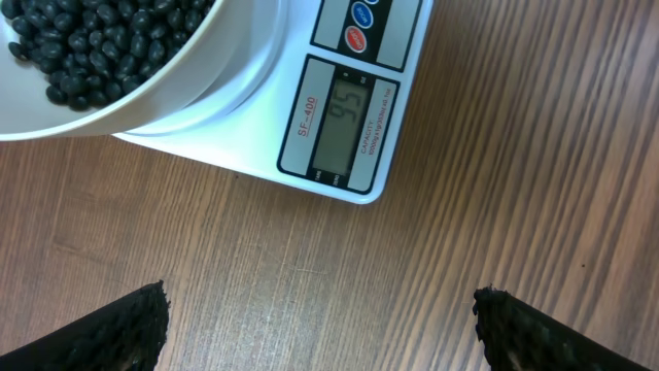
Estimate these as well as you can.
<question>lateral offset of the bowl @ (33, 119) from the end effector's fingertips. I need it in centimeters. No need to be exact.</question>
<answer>left: 13cm</answer>
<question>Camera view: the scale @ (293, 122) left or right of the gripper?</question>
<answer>left</answer>
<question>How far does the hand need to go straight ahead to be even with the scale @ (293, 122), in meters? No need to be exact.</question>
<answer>0.11m</answer>
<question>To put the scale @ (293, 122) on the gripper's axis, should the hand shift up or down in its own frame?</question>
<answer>up</answer>
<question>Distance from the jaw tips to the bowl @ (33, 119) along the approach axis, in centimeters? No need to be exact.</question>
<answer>7cm</answer>
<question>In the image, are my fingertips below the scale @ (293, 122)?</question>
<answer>yes</answer>
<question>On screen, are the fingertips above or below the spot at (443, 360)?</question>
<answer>above</answer>
